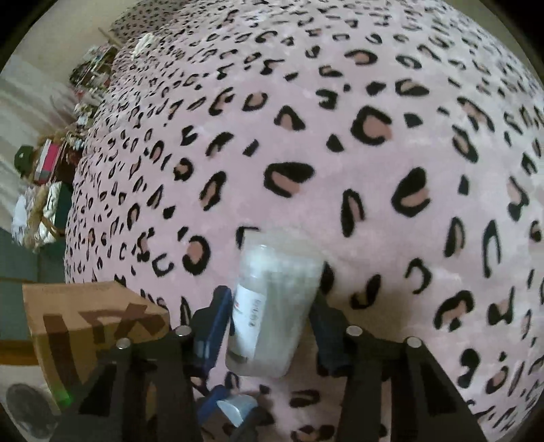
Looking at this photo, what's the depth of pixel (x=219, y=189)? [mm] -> 182
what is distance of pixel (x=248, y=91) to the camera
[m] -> 0.193
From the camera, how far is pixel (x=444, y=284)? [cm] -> 10.6
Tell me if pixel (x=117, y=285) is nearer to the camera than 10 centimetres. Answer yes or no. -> No
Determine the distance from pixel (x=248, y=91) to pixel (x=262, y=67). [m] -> 0.045
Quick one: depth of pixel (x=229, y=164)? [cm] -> 18.3
